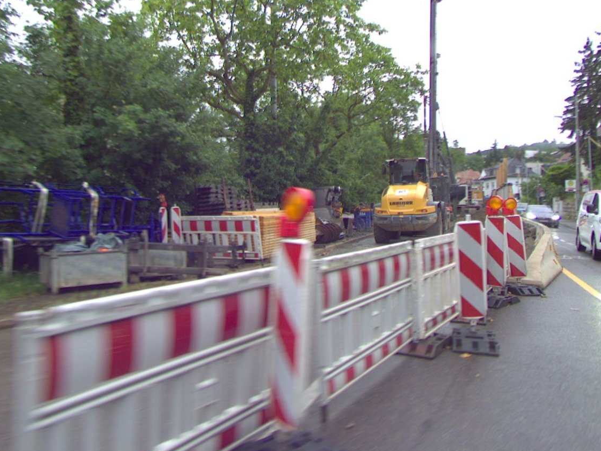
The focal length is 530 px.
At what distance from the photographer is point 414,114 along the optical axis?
198 feet

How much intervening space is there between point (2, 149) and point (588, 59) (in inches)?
2492

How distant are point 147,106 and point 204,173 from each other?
4330mm

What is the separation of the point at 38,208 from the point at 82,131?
189 cm

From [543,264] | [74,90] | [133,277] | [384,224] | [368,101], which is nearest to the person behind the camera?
[133,277]

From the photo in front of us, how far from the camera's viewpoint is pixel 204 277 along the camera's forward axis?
29.6ft

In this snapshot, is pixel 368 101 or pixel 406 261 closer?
pixel 406 261

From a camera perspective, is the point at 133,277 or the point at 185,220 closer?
the point at 133,277

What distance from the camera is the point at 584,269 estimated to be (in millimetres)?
12791

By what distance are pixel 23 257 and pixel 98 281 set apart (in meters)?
2.15

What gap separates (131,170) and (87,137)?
123 cm

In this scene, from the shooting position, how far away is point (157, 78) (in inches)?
423

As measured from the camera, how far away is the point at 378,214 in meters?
19.3

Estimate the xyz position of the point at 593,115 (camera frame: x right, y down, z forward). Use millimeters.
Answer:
(29569, -10985, 58092)

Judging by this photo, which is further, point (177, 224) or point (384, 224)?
point (384, 224)

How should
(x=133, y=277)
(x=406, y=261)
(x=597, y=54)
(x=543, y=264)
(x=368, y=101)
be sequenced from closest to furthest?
(x=406, y=261) < (x=133, y=277) < (x=543, y=264) < (x=368, y=101) < (x=597, y=54)

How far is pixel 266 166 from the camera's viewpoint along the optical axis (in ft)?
69.7

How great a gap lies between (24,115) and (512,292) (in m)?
8.75

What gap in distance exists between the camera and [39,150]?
8.15 metres

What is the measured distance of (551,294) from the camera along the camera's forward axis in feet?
30.4

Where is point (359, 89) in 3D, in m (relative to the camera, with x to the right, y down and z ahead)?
(3.09, -7.09, 28.98)

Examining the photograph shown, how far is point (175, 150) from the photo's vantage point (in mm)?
11822

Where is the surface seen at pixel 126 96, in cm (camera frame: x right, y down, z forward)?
(-369, -263, 1079)
